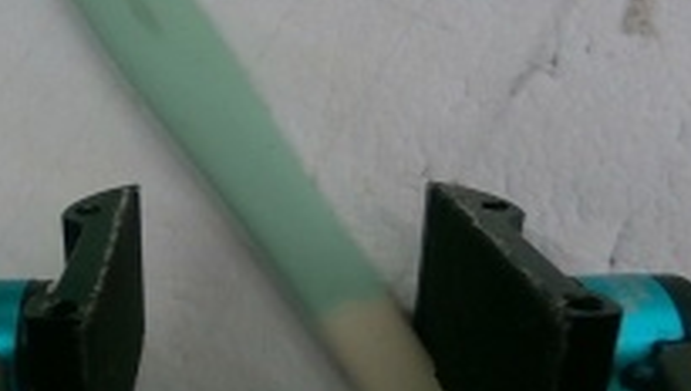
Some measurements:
What's the camera's distance to pixel (176, 75)? (Unit: millimetres)
Answer:
118 millimeters
What's the camera's distance to the straddled utensil at (237, 153)? (Unit: millimetres)
Answer:
114 millimeters
What's the camera's distance to pixel (510, 230)? (Unit: millimetres)
Answer:
81 millimeters
What's the camera's distance to pixel (611, 42)? (Unit: millimetres)
Answer:
121 millimeters
What's the camera's distance to pixel (527, 358)? (Unit: millimetres)
Answer:
72 millimeters
What's the camera's distance to pixel (267, 119)? (Unit: millimetres)
Answer:
119 millimeters
